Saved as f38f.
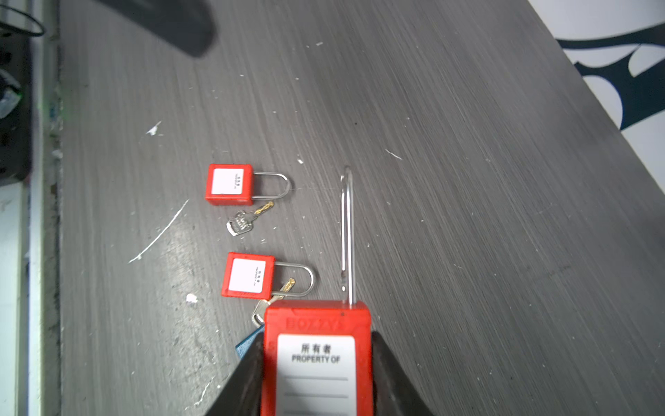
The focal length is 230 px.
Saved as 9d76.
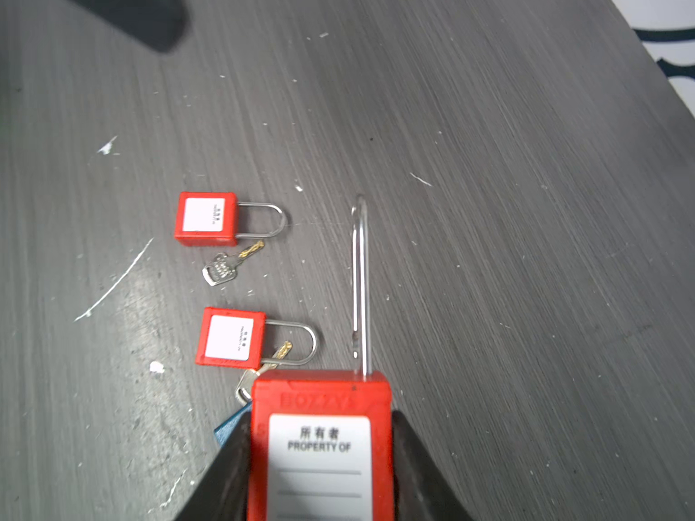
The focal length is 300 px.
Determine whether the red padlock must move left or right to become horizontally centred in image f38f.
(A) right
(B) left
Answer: (A) right
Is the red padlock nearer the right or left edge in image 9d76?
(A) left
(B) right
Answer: (A) left
